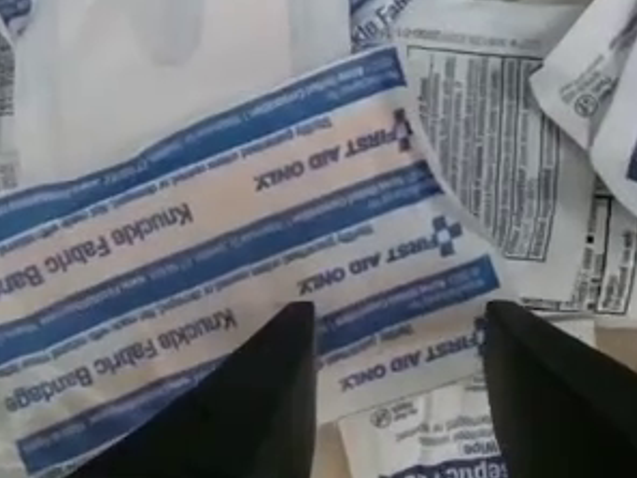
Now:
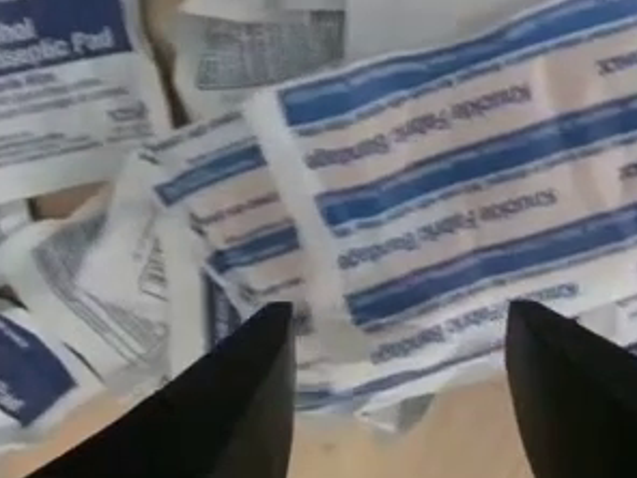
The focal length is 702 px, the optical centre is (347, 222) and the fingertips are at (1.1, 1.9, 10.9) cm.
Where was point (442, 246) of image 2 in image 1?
[122, 379]
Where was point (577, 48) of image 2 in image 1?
[232, 165]
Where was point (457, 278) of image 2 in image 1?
[141, 413]
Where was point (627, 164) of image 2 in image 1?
[304, 278]
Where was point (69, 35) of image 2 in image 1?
out of view
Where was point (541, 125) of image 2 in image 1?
[207, 245]
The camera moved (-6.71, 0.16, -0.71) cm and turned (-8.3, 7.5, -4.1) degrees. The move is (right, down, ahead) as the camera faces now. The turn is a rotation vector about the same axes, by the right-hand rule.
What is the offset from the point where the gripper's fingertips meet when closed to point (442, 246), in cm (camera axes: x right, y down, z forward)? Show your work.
In image 1: (122, 379)
Lens distortion: small
Without the rotation = (122, 379) rotated by (8.3, -7.5, 4.1) degrees = (14, 260)
Shift in x = 14 - 442 = -428 px
Pixels from centre = 14 - 347 = -333 px
Depth = (focal length * move right - pixels from centre * move ahead) / shift = (702 * (-6.71) - (-333) * (-0.71)) / (-428) = (-4710.42 - 236.43) / (-428) = -4946.85 / (-428) = 11.6 cm
Right of the camera = (x - centre x) * depth / focal length = (442 - 347) * 11.6 / 702 = 1.6 cm
Down from the camera = (y - centre y) * depth / focal length = (246 - 222) * 11.6 / 702 = 0.4 cm
Offset = (right, down, depth) - fingertips = (1.6, 0.4, 11.6) - (1.1, 1.9, 10.9) = (0.5, -1.5, 0.7) cm
Between the fingers? maybe
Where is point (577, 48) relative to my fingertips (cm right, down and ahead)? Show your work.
In image 1: (232, 165)
Lens distortion: small
Without the rotation = (232, 165) rotated by (8.3, -7.5, 4.1) degrees = (139, 45)
Shift in x = 139 - 577 = -438 px
Pixels from centre = 139 - 347 = -208 px
Depth = (focal length * move right - pixels from centre * move ahead) / shift = (702 * (-6.71) - (-208) * (-0.71)) / (-438) = (-4710.42 - 147.68) / (-438) = -4858.1 / (-438) = 11.1 cm
Right of the camera = (x - centre x) * depth / focal length = (577 - 347) * 11.1 / 702 = 3.6 cm
Down from the camera = (y - centre y) * depth / focal length = (48 - 222) * 11.1 / 702 = -2.8 cm
Offset = (right, down, depth) - fingertips = (3.6, -2.8, 11.1) - (1.1, 1.9, 10.9) = (2.5, -4.7, 0.2) cm
Between the fingers? no
